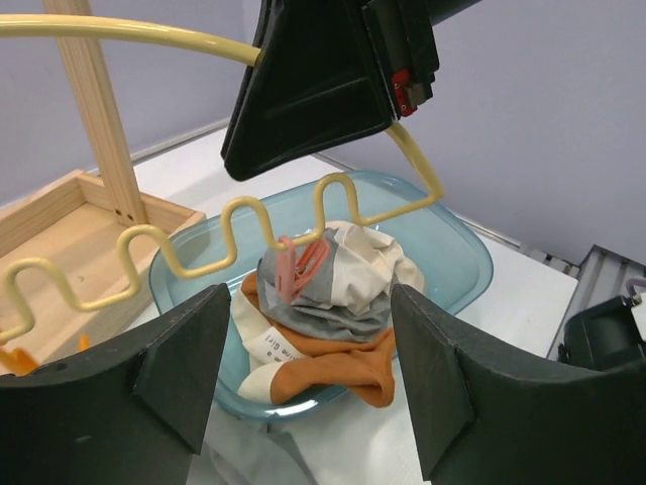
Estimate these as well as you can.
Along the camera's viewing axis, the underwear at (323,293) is 0.38 meters out.
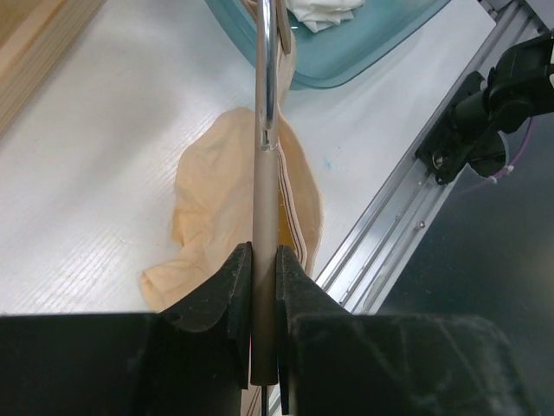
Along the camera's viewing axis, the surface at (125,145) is 0.35 meters out.
